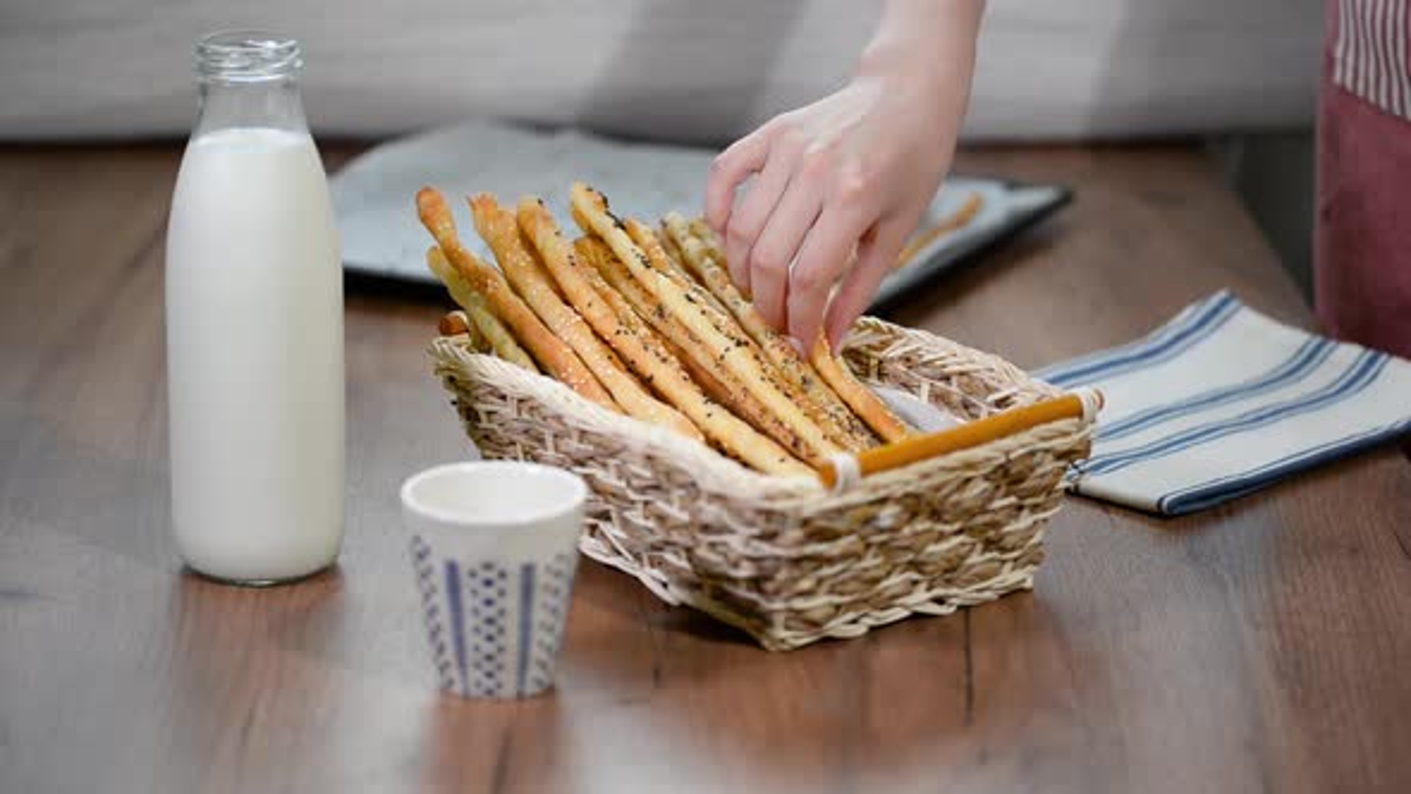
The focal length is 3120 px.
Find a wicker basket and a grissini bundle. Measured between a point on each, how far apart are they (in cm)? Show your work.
Wicker basket: at (795, 524), depth ≈ 130.4 cm
Grissini bundle: at (704, 328), depth ≈ 145.9 cm
Difference in the image plane ≈ 9.4 cm
Depth difference = 145.9 − 130.4 = 15.5 cm
Total distance = √(difference in the image plane² + depth difference²) = √(9.4² + 15.5²) = 18.1 cm
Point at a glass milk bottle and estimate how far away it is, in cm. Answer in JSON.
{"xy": [257, 328], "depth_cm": 136.4}
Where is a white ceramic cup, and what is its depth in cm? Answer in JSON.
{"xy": [493, 570], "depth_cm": 126.0}
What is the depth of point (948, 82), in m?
1.542
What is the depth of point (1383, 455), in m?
1.668
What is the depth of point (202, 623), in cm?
138.7
